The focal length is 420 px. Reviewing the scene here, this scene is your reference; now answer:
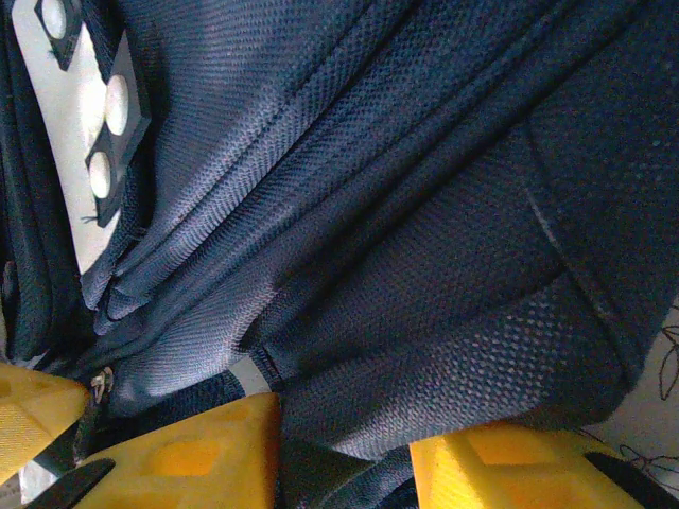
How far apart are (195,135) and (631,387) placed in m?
0.091

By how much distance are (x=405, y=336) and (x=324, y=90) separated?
43 millimetres

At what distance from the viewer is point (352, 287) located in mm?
78

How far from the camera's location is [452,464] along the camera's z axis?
6.4 cm

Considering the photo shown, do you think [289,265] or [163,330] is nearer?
[289,265]

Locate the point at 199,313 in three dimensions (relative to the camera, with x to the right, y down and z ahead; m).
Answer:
(-0.034, 0.014, 0.097)

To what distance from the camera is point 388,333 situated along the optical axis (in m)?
0.073

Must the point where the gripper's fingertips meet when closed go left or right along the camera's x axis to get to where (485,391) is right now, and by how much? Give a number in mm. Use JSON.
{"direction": "right", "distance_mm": 21}

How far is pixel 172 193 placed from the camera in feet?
0.304

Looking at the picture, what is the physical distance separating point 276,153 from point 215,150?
0.013 m

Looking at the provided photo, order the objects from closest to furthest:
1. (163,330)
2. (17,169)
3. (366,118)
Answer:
(366,118)
(163,330)
(17,169)

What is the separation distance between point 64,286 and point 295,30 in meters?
0.151

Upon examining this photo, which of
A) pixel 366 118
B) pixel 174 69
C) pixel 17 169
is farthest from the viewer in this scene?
pixel 17 169

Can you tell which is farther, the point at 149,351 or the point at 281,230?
the point at 149,351

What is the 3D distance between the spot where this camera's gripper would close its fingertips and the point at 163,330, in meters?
0.056

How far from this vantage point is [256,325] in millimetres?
88

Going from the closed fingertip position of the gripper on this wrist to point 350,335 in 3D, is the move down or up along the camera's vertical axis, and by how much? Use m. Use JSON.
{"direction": "up", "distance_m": 0.020}

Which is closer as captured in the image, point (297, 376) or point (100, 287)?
point (297, 376)

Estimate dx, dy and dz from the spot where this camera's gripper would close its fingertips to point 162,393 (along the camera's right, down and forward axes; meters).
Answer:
(-0.054, 0.005, 0.027)

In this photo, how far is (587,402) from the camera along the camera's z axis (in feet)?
0.204

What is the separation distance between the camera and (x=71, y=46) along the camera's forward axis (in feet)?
0.416

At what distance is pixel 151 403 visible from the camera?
0.129m

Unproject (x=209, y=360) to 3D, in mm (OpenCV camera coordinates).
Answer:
(-31, 25, 96)

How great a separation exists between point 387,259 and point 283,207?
0.022 metres

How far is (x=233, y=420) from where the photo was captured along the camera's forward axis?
0.076 meters

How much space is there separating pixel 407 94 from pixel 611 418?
0.078 m

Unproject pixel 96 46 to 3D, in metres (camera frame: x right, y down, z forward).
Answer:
(-0.065, -0.054, 0.107)
